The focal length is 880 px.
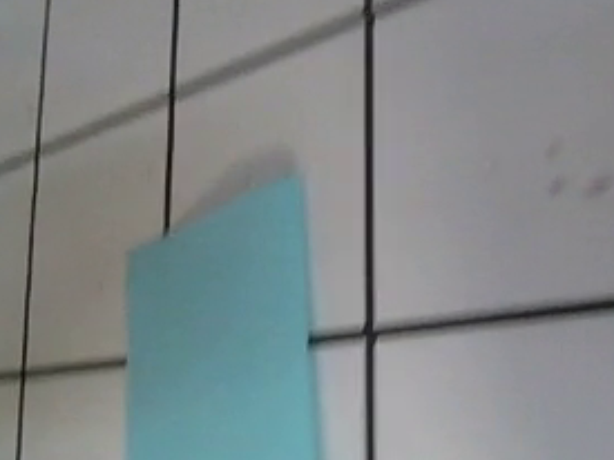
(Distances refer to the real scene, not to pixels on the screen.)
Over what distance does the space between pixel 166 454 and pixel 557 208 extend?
0.17m

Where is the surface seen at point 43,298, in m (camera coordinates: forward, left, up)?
(0.390, 0.112, -0.030)

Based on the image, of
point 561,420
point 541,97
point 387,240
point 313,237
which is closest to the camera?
point 561,420

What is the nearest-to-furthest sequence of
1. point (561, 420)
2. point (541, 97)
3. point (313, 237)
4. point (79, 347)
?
point (561, 420) → point (541, 97) → point (313, 237) → point (79, 347)

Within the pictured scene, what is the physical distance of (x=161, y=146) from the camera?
34.7 cm

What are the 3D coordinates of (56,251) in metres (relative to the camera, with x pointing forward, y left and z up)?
(0.389, 0.105, -0.010)

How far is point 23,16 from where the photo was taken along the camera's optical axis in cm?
45.0

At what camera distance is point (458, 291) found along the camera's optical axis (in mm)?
235

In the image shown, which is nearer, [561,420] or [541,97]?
[561,420]

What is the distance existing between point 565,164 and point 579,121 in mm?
11

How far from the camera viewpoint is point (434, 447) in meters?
0.23

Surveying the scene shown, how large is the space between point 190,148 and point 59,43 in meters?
0.12

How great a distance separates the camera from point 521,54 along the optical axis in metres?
0.23

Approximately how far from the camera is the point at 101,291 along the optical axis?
36.0cm

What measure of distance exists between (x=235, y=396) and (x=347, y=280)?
5.9 centimetres

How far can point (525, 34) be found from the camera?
235 millimetres

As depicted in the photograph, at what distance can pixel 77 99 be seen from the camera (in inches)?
15.69

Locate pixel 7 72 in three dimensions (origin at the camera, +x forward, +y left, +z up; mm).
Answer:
(452, 144, 75)

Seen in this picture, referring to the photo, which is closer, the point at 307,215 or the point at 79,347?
the point at 307,215

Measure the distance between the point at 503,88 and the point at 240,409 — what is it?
0.13 meters

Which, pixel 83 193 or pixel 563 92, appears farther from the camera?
pixel 83 193

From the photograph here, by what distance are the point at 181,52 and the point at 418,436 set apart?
18.4cm

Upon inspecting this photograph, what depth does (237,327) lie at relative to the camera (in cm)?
29.7
